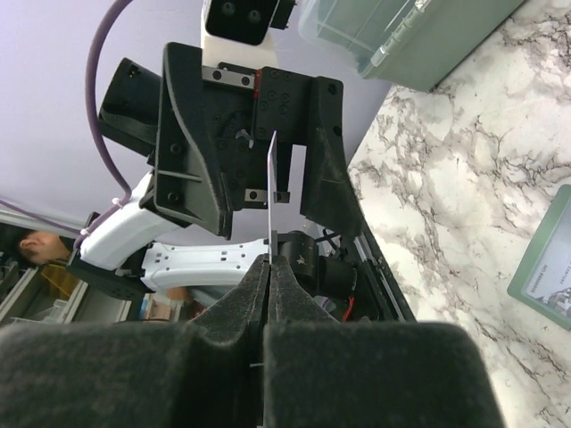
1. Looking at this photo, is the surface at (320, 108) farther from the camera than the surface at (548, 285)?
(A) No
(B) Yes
(A)
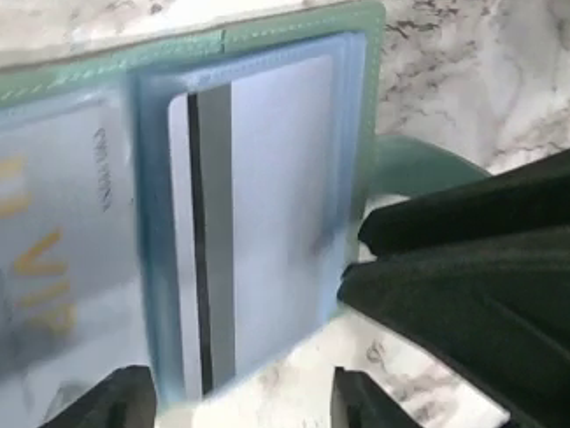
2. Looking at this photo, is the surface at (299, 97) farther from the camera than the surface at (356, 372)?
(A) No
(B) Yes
(B)
